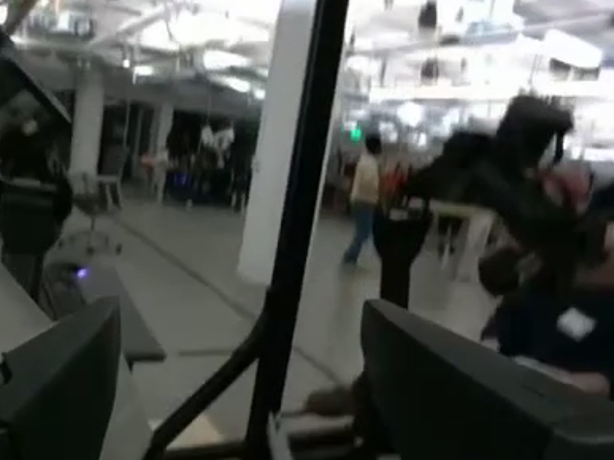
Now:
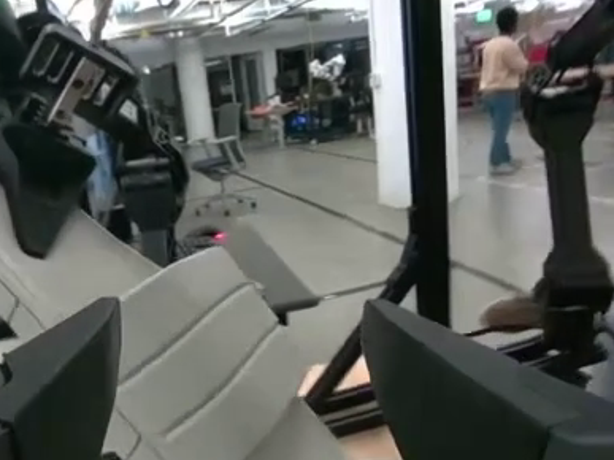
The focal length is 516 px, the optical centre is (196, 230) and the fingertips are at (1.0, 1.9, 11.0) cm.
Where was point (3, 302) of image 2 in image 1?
out of view
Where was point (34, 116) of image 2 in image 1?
out of view
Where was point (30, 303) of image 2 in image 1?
out of view
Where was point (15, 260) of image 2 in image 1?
out of view
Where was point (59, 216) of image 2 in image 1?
out of view
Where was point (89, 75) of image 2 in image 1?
[27, 107]
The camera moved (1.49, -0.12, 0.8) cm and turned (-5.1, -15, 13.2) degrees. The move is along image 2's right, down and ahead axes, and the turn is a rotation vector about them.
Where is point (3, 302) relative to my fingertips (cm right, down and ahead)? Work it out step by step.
In image 1: out of view, so can't triangulate
Depth ≈ 23.5 cm
Right of the camera = (x − centre x) × depth ÷ focal length = (3 − 196) × 23.5 ÷ 516 = -8.8 cm
Down from the camera = (y − centre y) × depth ÷ focal length = (302 − 230) × 23.5 ÷ 516 = 3.3 cm
Offset = (right, down, depth) − fingertips = (-8.8, 3.3, 23.5) − (1.0, 1.9, 11.0) = (-9.8, 1.4, 12.5) cm
Would closing now pinch that exact spot? no
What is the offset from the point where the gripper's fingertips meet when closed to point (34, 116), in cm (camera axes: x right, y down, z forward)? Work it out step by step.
In image 1: out of view, so can't triangulate
Depth ≈ 29.6 cm
Right of the camera = (x − centre x) × depth ÷ focal length = (34 − 196) × 29.6 ÷ 516 = -9.3 cm
Down from the camera = (y − centre y) × depth ÷ focal length = (116 − 230) × 29.6 ÷ 516 = -6.5 cm
Offset = (right, down, depth) − fingertips = (-9.3, -6.5, 29.6) − (1.0, 1.9, 11.0) = (-10.3, -8.4, 18.6) cm
Would closing now pinch that exact spot? no
